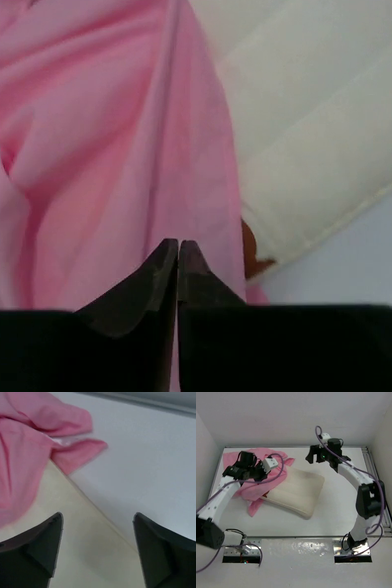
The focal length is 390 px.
measured fingertip distance to the pillowcase at column 73, row 140: 16.6 cm
